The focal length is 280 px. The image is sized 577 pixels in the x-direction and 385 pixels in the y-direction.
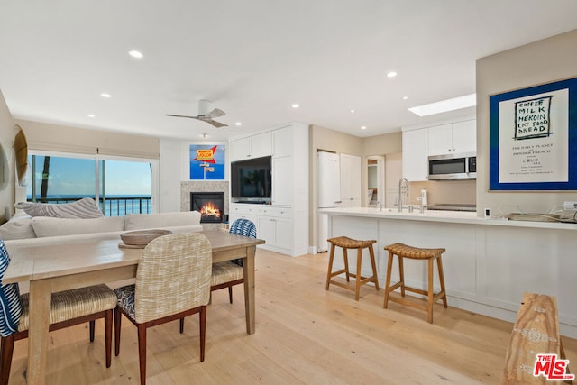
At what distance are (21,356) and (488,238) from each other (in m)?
3.78

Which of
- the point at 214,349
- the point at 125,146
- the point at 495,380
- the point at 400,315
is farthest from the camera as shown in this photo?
the point at 125,146

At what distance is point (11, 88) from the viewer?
3414mm

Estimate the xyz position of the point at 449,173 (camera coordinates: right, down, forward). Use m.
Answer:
(2.77, -0.33, 4.79)

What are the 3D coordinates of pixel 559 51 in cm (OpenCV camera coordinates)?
(221, -115, 226)

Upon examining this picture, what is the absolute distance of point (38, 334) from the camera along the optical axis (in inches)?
55.7

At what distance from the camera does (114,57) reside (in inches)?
102

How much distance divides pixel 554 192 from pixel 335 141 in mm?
3784

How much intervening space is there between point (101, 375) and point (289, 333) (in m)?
1.29

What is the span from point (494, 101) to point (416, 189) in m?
3.21

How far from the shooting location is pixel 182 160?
6.86m

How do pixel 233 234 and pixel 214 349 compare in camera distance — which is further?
pixel 233 234

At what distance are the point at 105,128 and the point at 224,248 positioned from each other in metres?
5.00

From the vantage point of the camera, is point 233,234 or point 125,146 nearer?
point 233,234

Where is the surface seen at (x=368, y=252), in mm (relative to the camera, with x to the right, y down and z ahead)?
(990, 738, 3443)

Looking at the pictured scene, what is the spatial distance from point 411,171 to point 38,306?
17.6ft

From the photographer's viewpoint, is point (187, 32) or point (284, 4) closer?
point (284, 4)

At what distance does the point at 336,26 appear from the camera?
211 cm

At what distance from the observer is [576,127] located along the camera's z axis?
7.16 ft

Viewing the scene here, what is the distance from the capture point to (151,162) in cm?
649

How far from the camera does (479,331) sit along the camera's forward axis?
224 centimetres

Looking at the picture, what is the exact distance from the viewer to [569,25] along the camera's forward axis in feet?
6.97

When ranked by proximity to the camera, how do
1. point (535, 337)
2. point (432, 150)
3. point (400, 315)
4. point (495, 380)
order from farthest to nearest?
point (432, 150) → point (400, 315) → point (495, 380) → point (535, 337)
